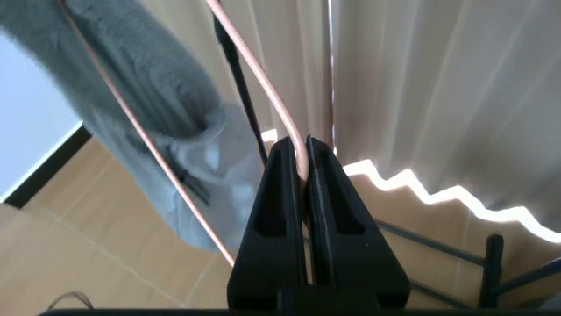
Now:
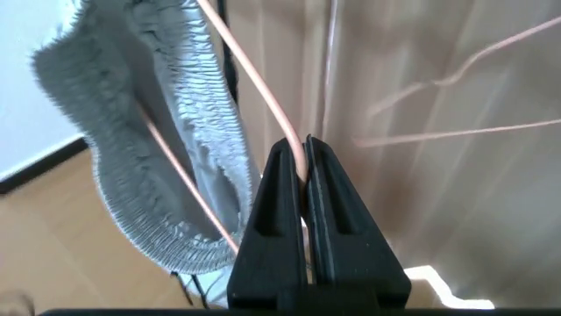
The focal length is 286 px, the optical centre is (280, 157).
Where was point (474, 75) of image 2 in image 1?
out of view
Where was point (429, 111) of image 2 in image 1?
[457, 23]
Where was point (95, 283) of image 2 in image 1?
[137, 270]
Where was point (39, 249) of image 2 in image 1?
[74, 250]
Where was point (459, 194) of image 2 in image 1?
[492, 110]
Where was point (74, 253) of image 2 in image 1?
[108, 246]
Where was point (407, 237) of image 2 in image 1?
[434, 163]
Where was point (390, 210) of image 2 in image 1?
[415, 140]
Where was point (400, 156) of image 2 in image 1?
[423, 82]
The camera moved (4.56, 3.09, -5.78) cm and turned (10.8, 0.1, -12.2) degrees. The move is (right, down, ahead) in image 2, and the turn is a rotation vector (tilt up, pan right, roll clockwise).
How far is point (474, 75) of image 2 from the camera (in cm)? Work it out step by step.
In image 1: out of view, so can't triangulate
Depth by eye ≈ 57.6 cm
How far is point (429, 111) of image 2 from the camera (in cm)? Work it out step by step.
In image 1: (457, 23)
Lens distortion: small
With the camera's turn undone = (457, 23) rotated by (-10.8, -0.1, 12.2) degrees = (464, 121)
Disparity in x = 464 - 429 = 35 px
Pixels from centre = 464 - 280 = 184 px
Depth = (focal length * move right - pixels from centre * move ahead) / disparity = (286 * 4.56 - 184 * (-5.78)) / 35 = (1304.16 - (-1063.52)) / 35 = 2367.68 / 35 = 67.6 cm
